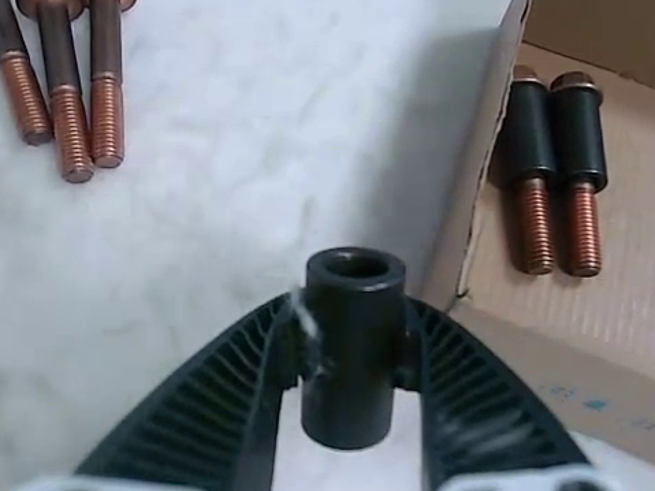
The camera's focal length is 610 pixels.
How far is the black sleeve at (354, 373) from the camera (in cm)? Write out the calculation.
True span: about 4.1 cm
Endpoints: (354, 248), (354, 449)
Apparent span = 449 - 248 = 201 px
Distance = focal length * true span / apparent span = 610 * 4.1 / 201 = 12.4 cm
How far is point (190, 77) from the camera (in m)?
0.22
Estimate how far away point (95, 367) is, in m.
0.17
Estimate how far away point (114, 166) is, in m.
0.19
